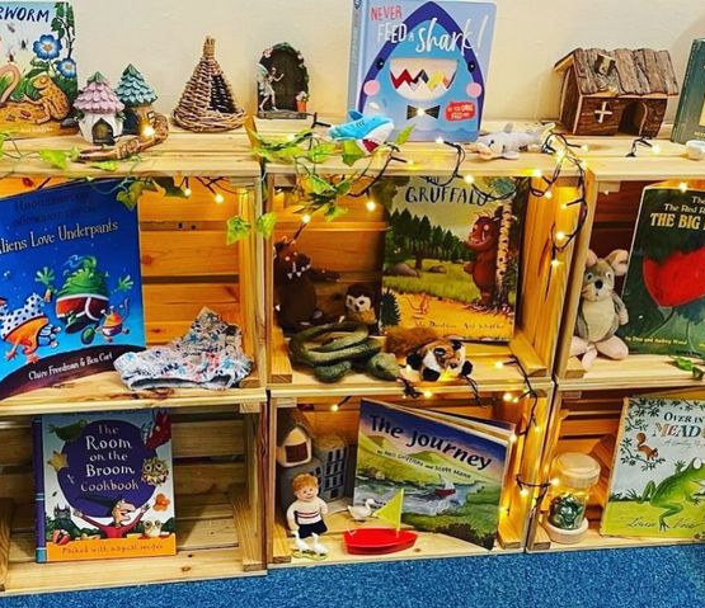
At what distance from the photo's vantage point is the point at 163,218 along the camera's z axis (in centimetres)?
206

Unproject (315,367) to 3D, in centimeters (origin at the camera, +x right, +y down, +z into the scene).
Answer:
(-7, 13, 195)

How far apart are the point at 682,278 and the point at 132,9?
1239 millimetres

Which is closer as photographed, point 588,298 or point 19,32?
point 19,32

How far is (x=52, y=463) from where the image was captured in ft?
6.70

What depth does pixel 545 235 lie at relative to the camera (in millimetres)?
1986

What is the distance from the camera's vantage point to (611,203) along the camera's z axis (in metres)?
2.14

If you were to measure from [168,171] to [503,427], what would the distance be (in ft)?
2.95

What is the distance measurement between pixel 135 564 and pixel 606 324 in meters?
1.12

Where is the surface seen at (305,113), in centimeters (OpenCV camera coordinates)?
(-9, -38, 194)

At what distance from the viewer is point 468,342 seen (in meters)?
2.09

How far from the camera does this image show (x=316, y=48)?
1.97 meters

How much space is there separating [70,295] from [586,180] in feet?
3.30

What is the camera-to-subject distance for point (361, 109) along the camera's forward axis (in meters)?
1.85

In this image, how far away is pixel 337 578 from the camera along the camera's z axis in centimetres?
209

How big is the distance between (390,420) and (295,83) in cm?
73

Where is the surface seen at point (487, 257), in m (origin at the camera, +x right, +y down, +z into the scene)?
(0.28, -0.10, 2.04)

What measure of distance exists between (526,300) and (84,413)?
963 mm

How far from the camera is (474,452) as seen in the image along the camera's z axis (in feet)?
6.89

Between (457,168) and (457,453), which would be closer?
(457,168)
